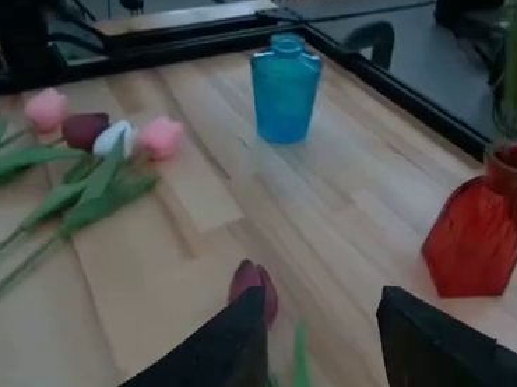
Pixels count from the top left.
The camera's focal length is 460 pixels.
1. Please estimate the real-world length of the blue vase, taking its longest visible dimension.
10.4 centimetres
2. For a two-finger grasp, how wide is the blue vase?
6.1 centimetres
3. If I'm looking through this camera, how far away is the blue vase?
42.7 centimetres
